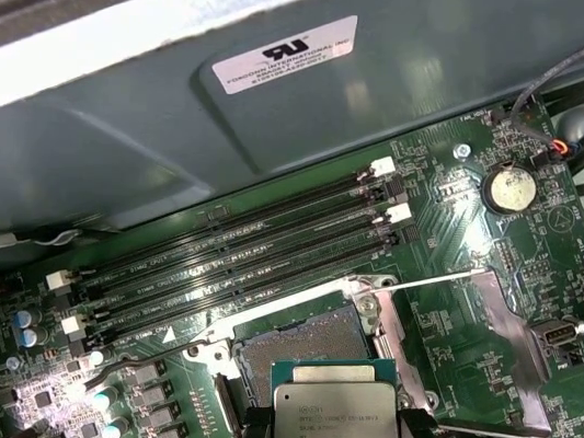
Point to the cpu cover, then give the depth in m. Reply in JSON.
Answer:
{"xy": [506, 332], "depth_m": 0.191}

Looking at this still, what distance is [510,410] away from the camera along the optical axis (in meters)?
0.188

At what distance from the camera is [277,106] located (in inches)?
4.72

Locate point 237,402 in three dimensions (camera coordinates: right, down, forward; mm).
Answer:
(-25, 84, 194)

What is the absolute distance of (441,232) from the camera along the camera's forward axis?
0.196 m

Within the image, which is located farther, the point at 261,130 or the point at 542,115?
the point at 542,115

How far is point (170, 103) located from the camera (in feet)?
0.316

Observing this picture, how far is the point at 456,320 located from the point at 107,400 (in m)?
0.160

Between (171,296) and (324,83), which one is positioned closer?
(324,83)

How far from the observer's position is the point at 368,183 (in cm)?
19.3

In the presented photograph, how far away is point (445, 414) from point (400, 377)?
0.099ft

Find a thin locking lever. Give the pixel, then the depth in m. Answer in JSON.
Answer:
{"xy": [454, 276], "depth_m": 0.193}

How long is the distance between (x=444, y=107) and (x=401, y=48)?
88mm

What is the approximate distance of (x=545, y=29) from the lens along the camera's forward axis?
13.0 centimetres

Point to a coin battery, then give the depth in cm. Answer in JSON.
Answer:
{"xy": [508, 187], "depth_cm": 19.0}

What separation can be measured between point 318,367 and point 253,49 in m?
0.104

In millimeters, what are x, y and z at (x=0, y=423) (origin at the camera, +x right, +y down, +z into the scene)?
(-137, 96, 200)

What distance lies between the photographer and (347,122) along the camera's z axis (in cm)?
16.0

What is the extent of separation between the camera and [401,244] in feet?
0.642

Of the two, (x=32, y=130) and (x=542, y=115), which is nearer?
(x=32, y=130)
